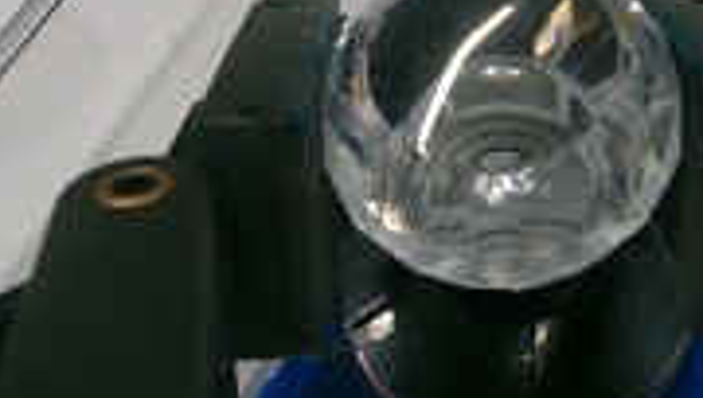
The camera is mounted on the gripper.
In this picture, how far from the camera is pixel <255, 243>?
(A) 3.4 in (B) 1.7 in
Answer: A
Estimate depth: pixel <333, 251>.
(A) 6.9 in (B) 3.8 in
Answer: B
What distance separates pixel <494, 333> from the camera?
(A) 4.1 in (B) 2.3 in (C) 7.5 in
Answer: A
